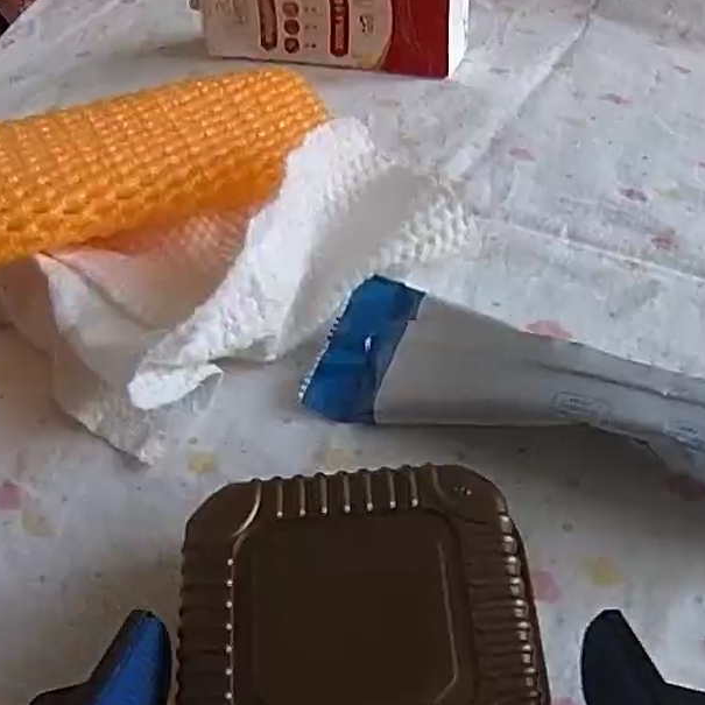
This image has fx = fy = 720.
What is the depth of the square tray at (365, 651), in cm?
11.3
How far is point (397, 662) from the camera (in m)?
0.107
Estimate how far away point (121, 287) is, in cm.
16.9
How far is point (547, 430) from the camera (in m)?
0.163
